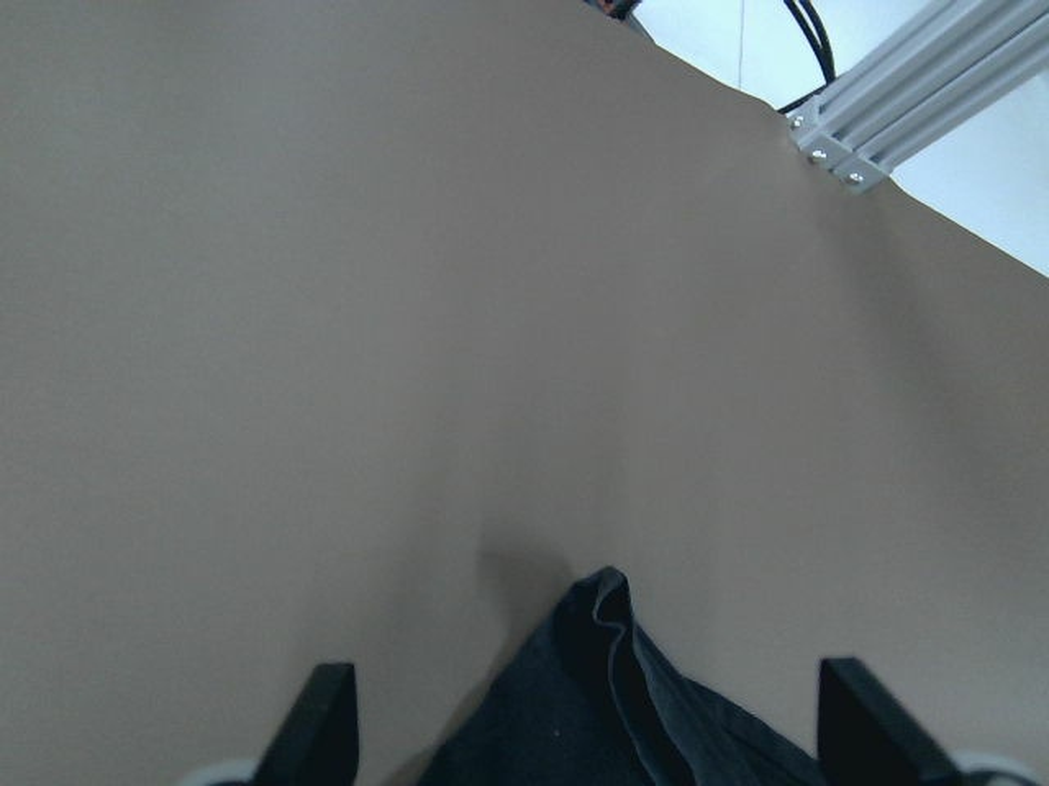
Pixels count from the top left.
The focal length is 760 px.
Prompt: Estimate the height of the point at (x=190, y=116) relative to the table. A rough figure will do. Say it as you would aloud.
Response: zero millimetres

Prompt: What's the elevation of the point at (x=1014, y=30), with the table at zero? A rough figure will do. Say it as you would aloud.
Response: one hundred thirty-seven millimetres

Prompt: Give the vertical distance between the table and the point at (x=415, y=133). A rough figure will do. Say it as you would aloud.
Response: zero millimetres

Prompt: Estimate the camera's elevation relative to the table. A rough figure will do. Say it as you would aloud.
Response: two hundred seventy-four millimetres

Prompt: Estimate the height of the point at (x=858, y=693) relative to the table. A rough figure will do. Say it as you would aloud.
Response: one hundred eighty millimetres

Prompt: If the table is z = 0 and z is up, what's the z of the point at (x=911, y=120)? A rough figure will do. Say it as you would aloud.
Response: sixty-five millimetres

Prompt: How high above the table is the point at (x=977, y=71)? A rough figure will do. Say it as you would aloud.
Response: one hundred eleven millimetres

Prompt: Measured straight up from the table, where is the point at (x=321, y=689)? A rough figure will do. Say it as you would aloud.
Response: one hundred thirty-seven millimetres

